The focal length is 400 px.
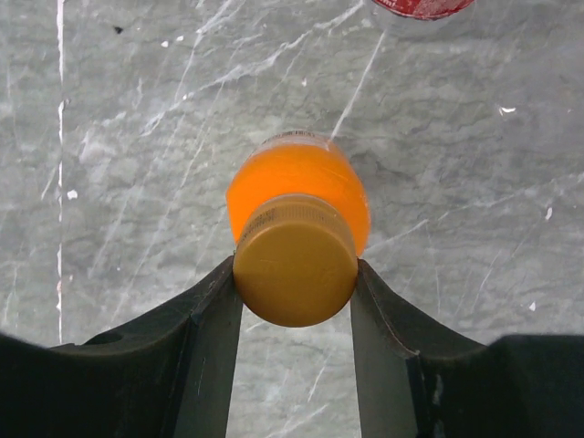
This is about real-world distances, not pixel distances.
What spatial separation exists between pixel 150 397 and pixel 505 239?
10.37 inches

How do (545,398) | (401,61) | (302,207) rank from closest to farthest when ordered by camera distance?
(545,398) < (302,207) < (401,61)

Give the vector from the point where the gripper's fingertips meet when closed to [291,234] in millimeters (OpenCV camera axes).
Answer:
(-2, -13, -31)

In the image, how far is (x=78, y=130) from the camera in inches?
10.86

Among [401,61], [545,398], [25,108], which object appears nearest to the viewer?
[545,398]

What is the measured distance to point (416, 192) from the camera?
0.265 m

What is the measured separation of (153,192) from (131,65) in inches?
3.36

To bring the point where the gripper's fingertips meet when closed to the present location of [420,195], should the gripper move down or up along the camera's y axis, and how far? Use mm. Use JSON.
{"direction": "up", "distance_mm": 34}

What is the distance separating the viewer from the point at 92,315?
29.8 centimetres

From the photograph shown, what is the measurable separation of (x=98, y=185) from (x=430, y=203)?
9.05 inches

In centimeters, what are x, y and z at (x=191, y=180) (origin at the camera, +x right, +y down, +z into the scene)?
(-6.9, -2.7, 27.6)

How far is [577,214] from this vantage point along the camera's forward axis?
0.259m

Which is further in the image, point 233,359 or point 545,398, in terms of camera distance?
point 233,359

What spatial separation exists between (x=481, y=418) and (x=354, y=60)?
249 mm

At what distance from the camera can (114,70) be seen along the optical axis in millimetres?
267

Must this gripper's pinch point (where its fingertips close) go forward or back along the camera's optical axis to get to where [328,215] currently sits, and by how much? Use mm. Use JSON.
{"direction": "back", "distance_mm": 23}

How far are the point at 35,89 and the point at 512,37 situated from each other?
1.041ft

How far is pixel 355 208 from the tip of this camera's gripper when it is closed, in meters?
0.032

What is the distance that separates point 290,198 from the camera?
13.3 centimetres

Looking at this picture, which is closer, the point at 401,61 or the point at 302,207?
the point at 302,207

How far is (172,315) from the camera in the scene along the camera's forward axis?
0.091m

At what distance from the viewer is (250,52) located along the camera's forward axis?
0.848ft

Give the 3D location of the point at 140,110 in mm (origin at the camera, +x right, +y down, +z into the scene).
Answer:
(-101, -73, 270)

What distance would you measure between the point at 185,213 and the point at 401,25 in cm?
19.0

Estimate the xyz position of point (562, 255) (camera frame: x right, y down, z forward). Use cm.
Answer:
(18.9, 2.6, 26.5)

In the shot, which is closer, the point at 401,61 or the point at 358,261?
the point at 358,261

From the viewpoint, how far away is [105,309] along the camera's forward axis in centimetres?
29.7
